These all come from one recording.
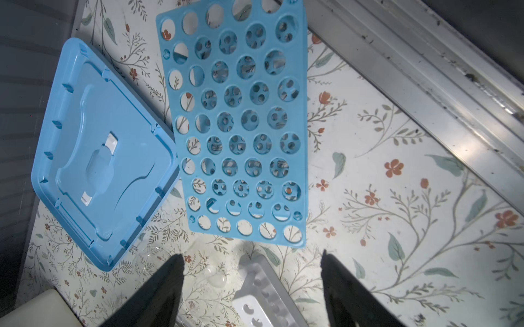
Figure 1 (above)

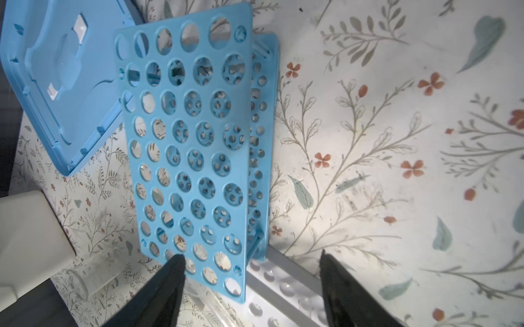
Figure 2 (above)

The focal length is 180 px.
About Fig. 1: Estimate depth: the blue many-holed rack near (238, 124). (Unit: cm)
Estimated at 16.1 cm.
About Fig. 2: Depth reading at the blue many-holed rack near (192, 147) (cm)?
14.0 cm, roughly.
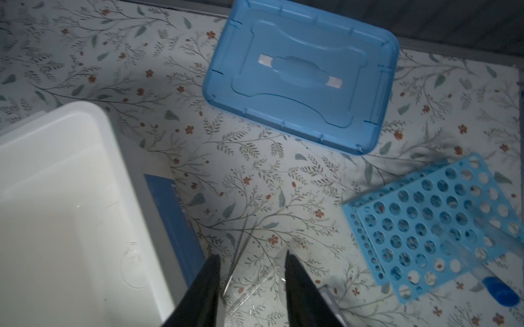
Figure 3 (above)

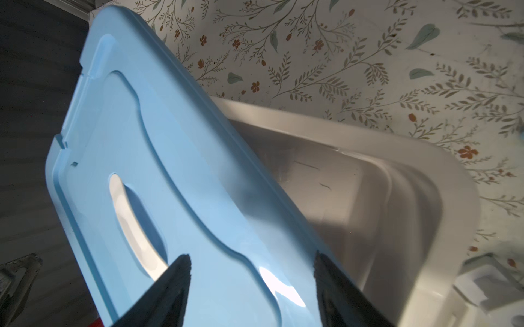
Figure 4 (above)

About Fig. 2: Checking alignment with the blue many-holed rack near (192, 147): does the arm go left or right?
It's left for the blue many-holed rack near (192, 147).
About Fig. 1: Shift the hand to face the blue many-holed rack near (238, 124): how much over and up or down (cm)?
Shift 1.1 cm left and 4.0 cm up.
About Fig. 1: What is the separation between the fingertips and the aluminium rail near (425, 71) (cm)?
It's 22.2 cm.
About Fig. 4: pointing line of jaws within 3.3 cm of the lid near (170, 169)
no
